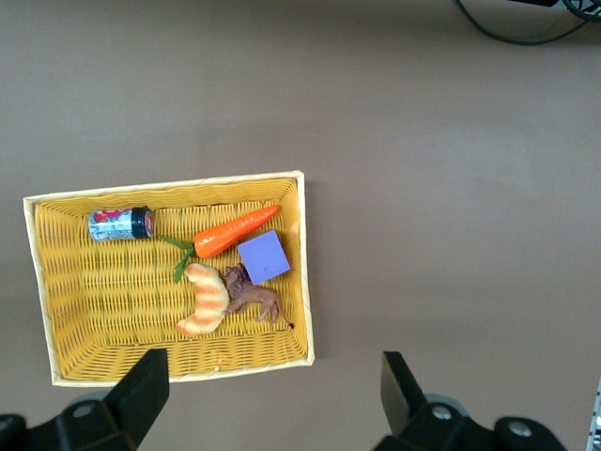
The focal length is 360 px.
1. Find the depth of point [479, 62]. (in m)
Somewhere near 0.593 m.
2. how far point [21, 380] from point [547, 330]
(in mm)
Best guess: 883 mm.
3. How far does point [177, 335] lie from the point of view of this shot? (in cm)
That's 58.7 cm.
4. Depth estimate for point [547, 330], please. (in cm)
Point [547, 330] sits about 63.0 cm away.
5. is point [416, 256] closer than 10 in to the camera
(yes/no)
No.
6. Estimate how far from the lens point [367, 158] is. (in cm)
Its depth is about 59.1 cm.
